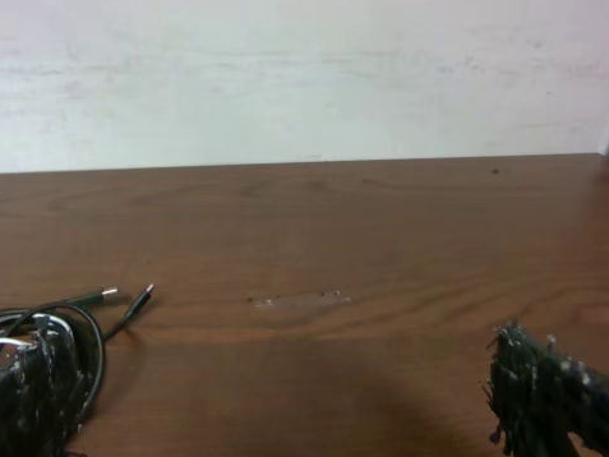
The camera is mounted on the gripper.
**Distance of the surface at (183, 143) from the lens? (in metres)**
around 0.572 metres

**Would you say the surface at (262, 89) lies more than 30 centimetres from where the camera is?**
yes

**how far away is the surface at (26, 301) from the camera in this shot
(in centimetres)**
around 34.4 centimetres

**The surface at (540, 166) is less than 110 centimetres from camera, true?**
yes

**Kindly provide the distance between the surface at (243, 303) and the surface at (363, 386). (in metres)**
around 0.121 metres

